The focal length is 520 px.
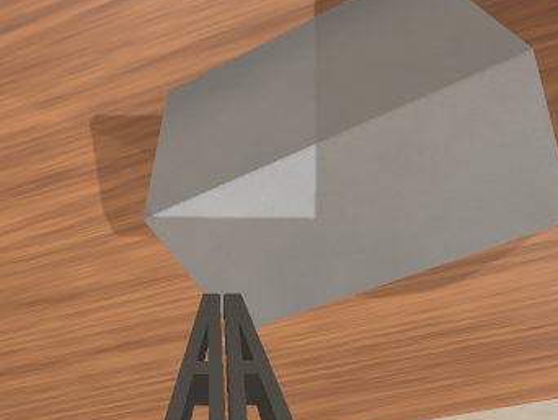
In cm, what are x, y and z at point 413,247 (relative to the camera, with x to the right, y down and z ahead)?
(3.8, 1.0, 16.0)

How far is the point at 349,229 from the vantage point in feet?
0.50

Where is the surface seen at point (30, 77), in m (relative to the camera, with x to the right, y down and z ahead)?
(-0.101, -0.053, 0.196)

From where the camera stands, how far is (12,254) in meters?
0.26

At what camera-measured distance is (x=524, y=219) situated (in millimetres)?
156

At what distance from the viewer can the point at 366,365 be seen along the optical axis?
333 millimetres

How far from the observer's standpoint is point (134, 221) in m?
0.25

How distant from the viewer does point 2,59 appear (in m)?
0.19

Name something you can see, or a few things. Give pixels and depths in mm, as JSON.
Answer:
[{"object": "block", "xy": [356, 151], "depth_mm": 136}]

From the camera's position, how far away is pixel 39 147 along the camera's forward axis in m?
0.22

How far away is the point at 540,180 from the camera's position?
0.15 meters
